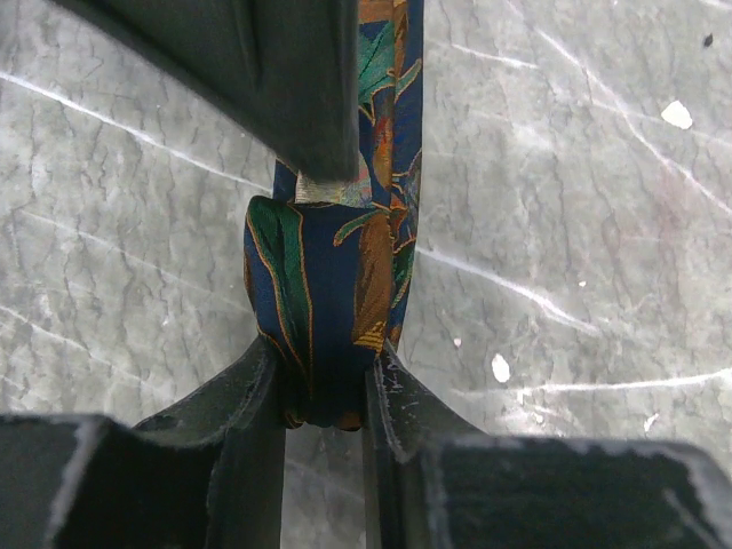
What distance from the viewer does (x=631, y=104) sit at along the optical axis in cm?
17.2

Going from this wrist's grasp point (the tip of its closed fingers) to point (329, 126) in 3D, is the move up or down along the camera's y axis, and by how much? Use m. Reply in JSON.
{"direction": "up", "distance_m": 0.053}

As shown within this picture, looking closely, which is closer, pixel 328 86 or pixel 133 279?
pixel 328 86

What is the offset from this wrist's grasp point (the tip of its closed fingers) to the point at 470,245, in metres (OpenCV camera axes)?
(0.044, -0.028, 0.014)

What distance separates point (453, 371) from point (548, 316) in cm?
3.5

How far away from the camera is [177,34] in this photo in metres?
0.10

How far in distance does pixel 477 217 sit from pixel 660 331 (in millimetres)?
67

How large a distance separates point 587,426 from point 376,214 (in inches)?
3.64

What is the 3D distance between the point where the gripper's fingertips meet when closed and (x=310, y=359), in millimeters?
39

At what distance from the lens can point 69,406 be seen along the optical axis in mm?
155

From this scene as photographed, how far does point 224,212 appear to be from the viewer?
0.549ft

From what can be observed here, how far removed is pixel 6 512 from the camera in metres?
0.03

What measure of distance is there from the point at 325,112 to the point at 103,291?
10.3cm

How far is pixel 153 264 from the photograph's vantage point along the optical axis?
0.539ft

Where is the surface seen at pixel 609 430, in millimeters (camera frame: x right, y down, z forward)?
(73, 47, 150)

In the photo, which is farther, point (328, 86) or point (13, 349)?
point (13, 349)

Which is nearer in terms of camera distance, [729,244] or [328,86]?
[328,86]

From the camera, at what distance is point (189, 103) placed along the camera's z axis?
17.6cm

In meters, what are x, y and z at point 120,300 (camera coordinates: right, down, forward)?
(-0.082, 0.009, 0.162)

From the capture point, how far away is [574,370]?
0.15m

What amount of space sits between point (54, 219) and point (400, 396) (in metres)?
0.15

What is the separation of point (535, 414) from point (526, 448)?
0.13 metres

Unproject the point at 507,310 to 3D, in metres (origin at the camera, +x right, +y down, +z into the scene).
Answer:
(0.045, 0.011, 0.158)

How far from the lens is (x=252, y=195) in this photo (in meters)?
0.17

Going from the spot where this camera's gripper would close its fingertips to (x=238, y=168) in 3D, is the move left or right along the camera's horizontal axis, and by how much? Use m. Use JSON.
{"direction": "left", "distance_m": 0.034}
